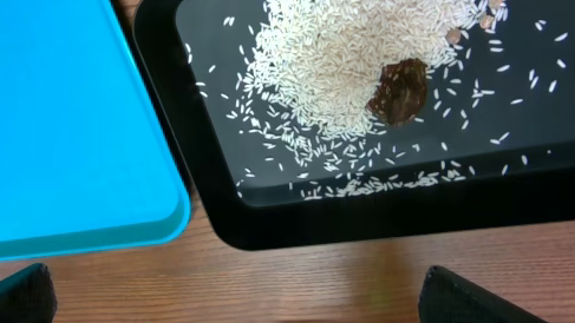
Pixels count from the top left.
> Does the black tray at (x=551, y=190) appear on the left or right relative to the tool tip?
That's right.
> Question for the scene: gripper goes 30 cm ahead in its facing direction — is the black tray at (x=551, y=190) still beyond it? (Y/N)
N
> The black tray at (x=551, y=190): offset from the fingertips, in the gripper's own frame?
Move 19.7 cm right, 5.3 cm down and 13.4 cm forward.
